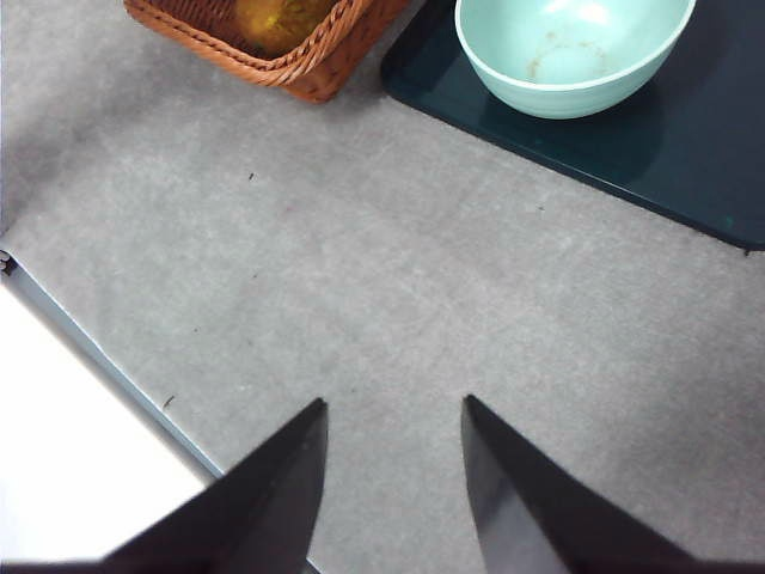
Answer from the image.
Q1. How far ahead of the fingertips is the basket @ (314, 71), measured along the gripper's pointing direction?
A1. I'd say 26.1 centimetres.

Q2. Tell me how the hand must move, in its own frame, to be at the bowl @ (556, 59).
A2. You'd move 10.1 centimetres right, 8.1 centimetres up and 25.7 centimetres forward.

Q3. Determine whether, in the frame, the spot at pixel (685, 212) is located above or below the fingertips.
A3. In the frame, the spot at pixel (685, 212) is above the fingertips.

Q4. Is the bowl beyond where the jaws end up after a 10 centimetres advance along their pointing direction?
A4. yes

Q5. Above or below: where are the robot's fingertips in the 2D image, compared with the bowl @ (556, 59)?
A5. In the 2D image, the robot's fingertips are below the bowl @ (556, 59).

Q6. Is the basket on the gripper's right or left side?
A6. The basket? left.

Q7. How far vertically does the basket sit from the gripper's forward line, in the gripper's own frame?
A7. Nudge it 7.5 centimetres up.

